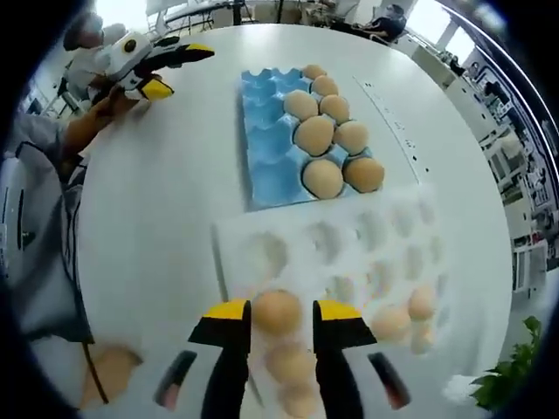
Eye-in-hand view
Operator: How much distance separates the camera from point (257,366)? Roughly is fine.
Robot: Close to 5in.
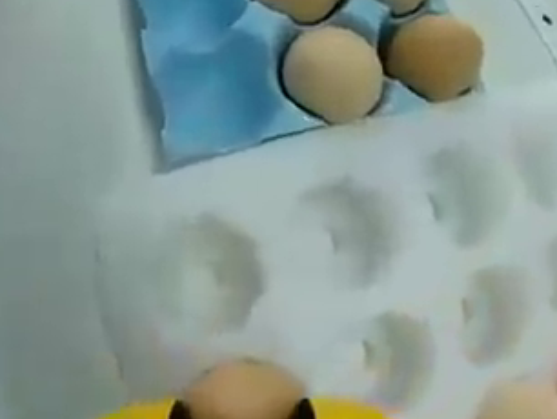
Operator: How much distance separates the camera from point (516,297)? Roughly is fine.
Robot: Close to 5in.
